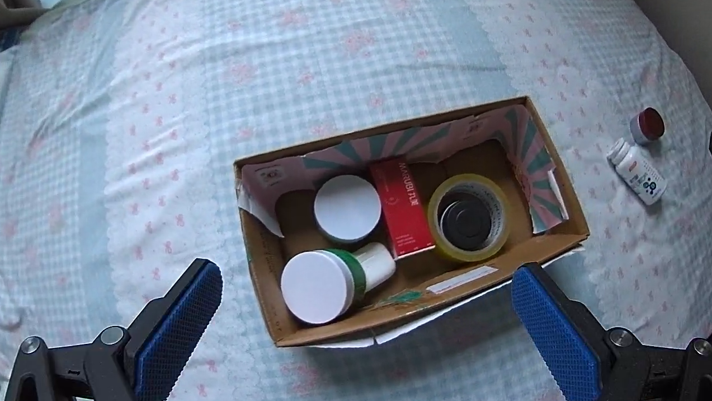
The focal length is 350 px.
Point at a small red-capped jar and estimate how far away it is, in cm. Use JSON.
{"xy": [646, 125], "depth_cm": 40.9}
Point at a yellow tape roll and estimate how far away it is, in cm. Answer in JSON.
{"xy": [470, 216], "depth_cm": 34.7}
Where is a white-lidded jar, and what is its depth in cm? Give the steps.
Pixel: (347, 208)
Opposite edges: (326, 235), (368, 181)
Span in the image = √((368 - 326)² + (235 - 181)²) = 68 px
Physical span ≈ 7.1 cm
Distance = focal length × physical span / span in the image = 350 × 7.1 / 68 = 36.5 cm
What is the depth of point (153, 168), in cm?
39.6
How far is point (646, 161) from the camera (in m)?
0.38
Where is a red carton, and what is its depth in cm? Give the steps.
Pixel: (406, 208)
Opposite edges: (386, 160), (415, 253)
Span in the image = √((415 - 386)² + (253 - 160)²) = 97 px
Physical span ≈ 10.3 cm
Distance = focal length × physical span / span in the image = 350 × 10.3 / 97 = 37.2 cm
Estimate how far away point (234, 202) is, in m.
0.39
